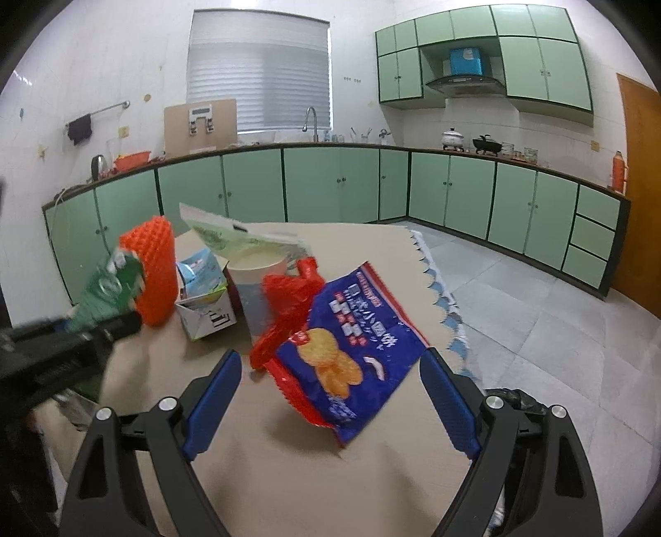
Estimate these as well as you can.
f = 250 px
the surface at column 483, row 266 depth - 1.55 m
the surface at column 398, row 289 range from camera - 0.30 m
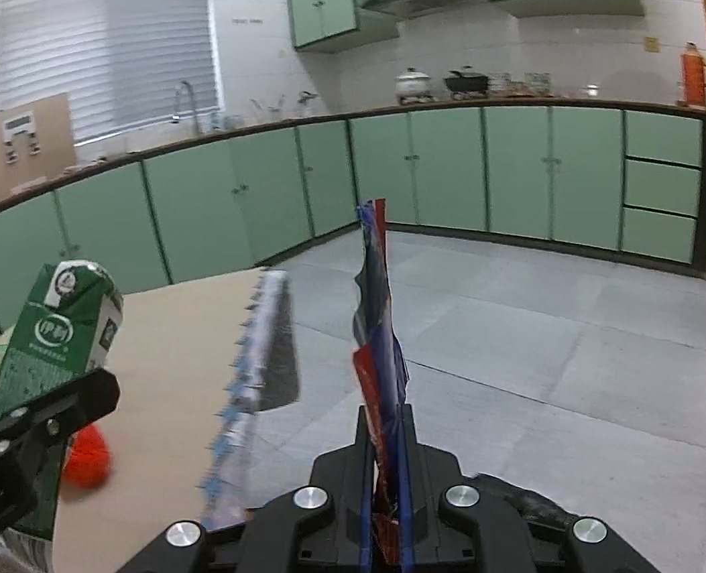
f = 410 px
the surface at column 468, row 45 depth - 2.27 m
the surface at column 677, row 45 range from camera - 1.41 m
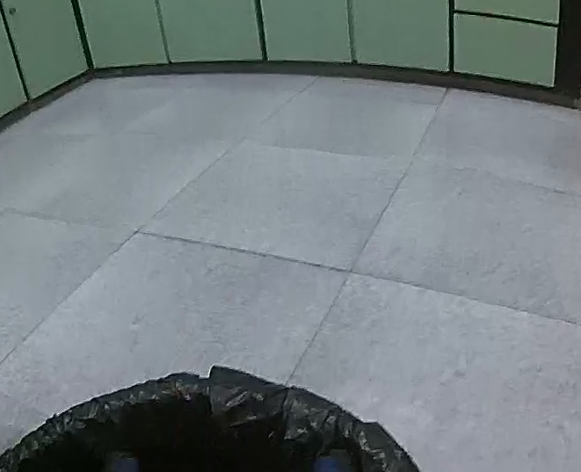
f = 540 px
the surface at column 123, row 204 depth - 1.30 m
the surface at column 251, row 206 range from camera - 1.22 m
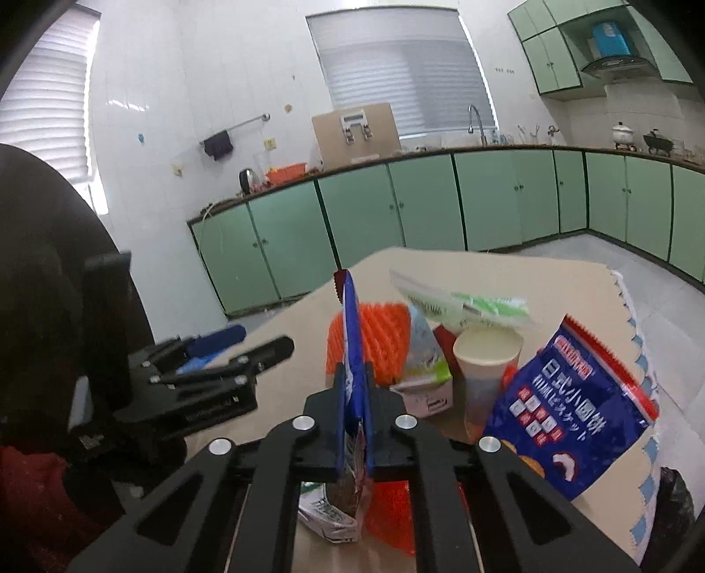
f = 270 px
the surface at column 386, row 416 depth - 0.09 m
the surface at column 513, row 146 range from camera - 1.40 m
